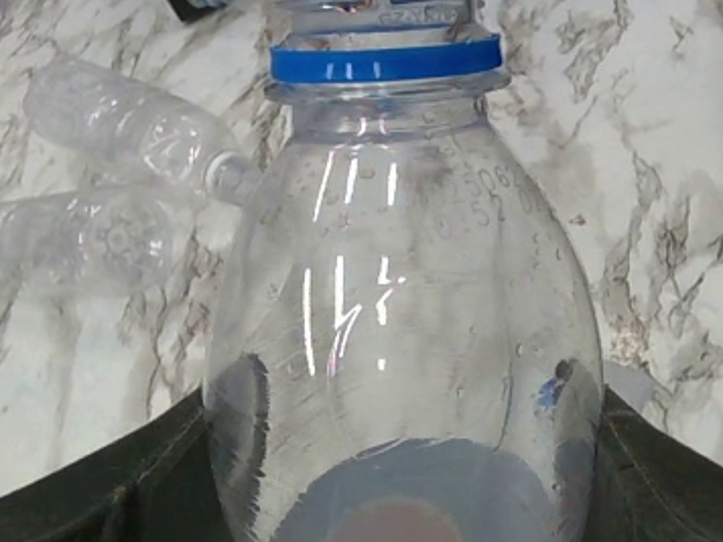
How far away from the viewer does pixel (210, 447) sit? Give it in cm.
11.4 cm
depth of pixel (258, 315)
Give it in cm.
10.0 cm
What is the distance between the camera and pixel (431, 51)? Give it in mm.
92 mm
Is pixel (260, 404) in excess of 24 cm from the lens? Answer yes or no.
no
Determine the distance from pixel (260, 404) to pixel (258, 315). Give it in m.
0.011 m
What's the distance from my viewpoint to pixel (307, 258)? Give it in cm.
9.7 cm
